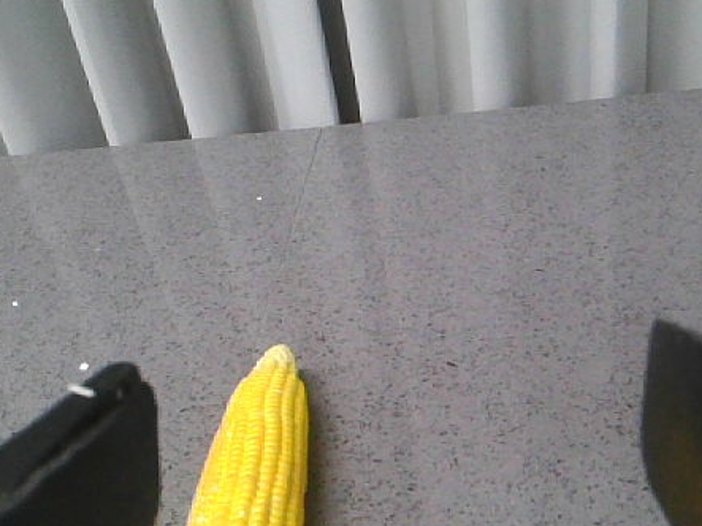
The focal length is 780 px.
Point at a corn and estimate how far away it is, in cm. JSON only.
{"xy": [244, 525], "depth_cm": 32.0}
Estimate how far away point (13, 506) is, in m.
0.077
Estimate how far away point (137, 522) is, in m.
0.106
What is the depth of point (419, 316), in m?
0.497
